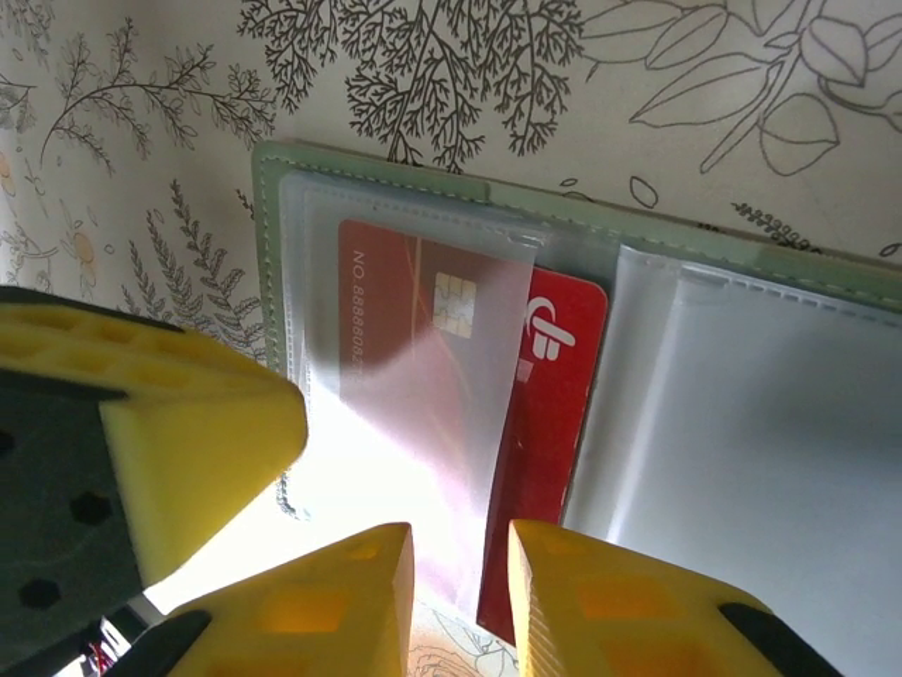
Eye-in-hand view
[request] How far does the arm still need to advance before the fingertips are even with the red credit card?
[reply] 1.7 cm
[request] If you want to line up with the red credit card, is it a left or a right move?
[A] right
[B] left
[reply] [A]
[request] What left/right and up/down correction puts the card holder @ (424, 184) dead ahead of the jaws?
[A] left by 0.7 cm; up by 5.4 cm
[B] left by 0.7 cm; down by 5.4 cm
[reply] [A]
[request] how far is the card holder in front of gripper along the direction its pointing
[A] 3.8 cm
[B] 2.1 cm
[reply] [A]
[request] how about the red credit card, up or down from the gripper axis in the gripper cam?
[A] up
[B] down
[reply] [A]
